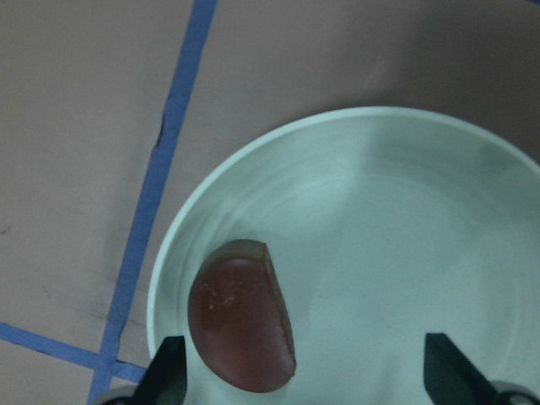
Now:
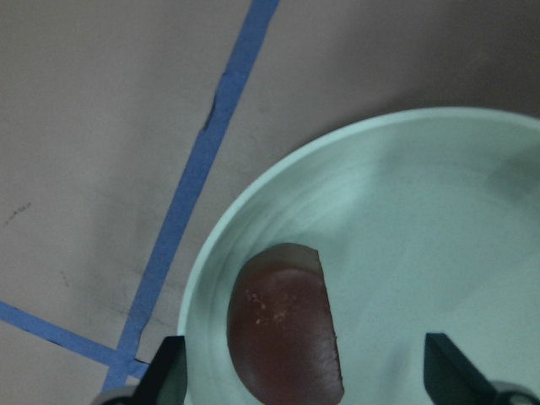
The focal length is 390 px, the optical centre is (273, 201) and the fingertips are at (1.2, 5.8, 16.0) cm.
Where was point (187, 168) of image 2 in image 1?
[146, 182]
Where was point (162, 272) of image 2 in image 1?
[133, 277]
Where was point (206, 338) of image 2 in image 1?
[175, 331]
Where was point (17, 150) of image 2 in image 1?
out of view
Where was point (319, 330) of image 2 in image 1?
[265, 310]
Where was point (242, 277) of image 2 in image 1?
[198, 271]
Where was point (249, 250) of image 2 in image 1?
[206, 248]
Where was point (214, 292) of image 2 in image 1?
[178, 289]
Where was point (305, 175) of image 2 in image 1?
[247, 176]
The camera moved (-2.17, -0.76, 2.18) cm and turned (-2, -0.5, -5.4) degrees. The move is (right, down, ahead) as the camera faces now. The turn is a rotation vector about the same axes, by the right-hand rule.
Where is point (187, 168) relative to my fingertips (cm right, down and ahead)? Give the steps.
Match in image 1: (146, 182)
Lens distortion: small
With the camera's turn undone = (146, 182) rotated by (2, 0.5, 5.4) degrees = (152, 157)
Disparity in x = 152 - 187 = -35 px
Pixels from centre = 152 - 273 = -121 px
Depth = (focal length * move right - pixels from centre * move ahead) / disparity = (390 * (-2.17) - (-121) * 2.18) / (-35) = (-846.3 - (-263.78)) / (-35) = -582.52 / (-35) = 16.6 cm
Right of the camera = (x - centre x) * depth / focal length = (187 - 273) * 16.6 / 390 = -3.7 cm
Down from the camera = (y - centre y) * depth / focal length = (168 - 201) * 16.6 / 390 = -1.4 cm
Offset = (right, down, depth) - fingertips = (-3.7, -1.4, 16.6) - (1.2, 5.8, 16.0) = (-4.9, -7.2, 0.6) cm
Would the fingertips close on that exact spot? no
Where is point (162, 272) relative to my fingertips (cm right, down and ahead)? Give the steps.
Match in image 1: (133, 277)
Lens distortion: small
With the camera's turn undone = (133, 277) rotated by (2, 0.5, 5.4) degrees = (132, 250)
Disparity in x = 132 - 162 = -30 px
Pixels from centre = 132 - 273 = -141 px
Depth = (focal length * move right - pixels from centre * move ahead) / disparity = (390 * (-2.17) - (-141) * 2.18) / (-30) = (-846.3 - (-307.38)) / (-30) = -538.92 / (-30) = 18.0 cm
Right of the camera = (x - centre x) * depth / focal length = (162 - 273) * 18.0 / 390 = -5.1 cm
Down from the camera = (y - centre y) * depth / focal length = (272 - 201) * 18.0 / 390 = 3.3 cm
Offset = (right, down, depth) - fingertips = (-5.1, 3.3, 18.0) - (1.2, 5.8, 16.0) = (-6.3, -2.5, 2.0) cm
Would the fingertips close on that exact spot? no
